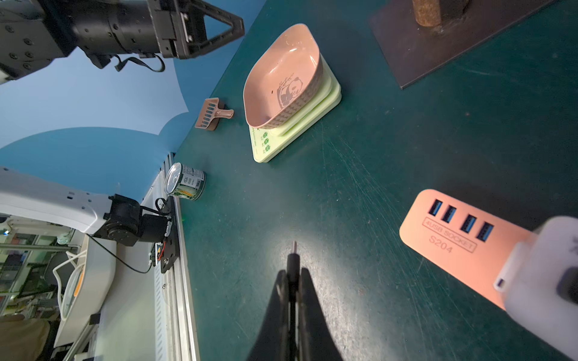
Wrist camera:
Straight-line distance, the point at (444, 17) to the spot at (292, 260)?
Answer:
Around 11.6 inches.
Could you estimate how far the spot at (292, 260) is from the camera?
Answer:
Around 3.9 inches.
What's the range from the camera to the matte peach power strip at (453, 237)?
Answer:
Around 6.0 inches.
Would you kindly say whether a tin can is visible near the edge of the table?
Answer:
Yes, there is.
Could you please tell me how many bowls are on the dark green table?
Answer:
There is one bowl on the table.
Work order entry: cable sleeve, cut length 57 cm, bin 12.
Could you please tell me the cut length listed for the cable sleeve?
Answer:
The listed cut length is 57 cm.
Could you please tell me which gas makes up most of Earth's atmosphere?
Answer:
Nitrogen makes up most of Earth's atmosphere.
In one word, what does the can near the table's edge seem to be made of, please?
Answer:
Metal
